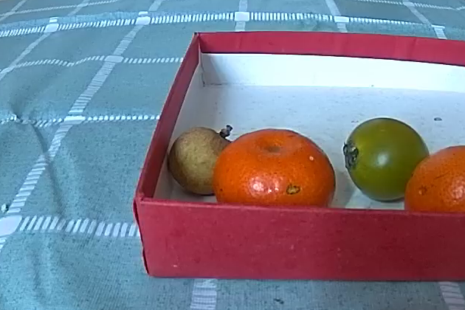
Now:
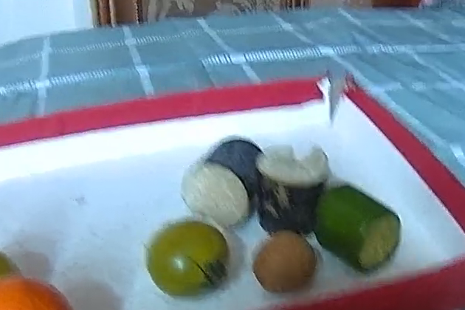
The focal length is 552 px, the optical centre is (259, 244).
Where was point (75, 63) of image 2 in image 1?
[363, 9]
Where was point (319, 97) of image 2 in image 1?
out of view
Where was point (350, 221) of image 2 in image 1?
out of view
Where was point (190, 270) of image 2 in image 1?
out of view
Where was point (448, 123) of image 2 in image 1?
out of view
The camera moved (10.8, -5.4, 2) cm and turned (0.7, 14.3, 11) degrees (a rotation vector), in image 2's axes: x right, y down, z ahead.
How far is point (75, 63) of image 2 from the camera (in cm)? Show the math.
Same point in image 1: (363, 9)
Lens distortion: too large to triangulate
Depth: about 48.8 cm
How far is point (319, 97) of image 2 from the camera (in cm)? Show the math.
Same point in image 1: out of view, so can't triangulate
Depth: about 35.4 cm
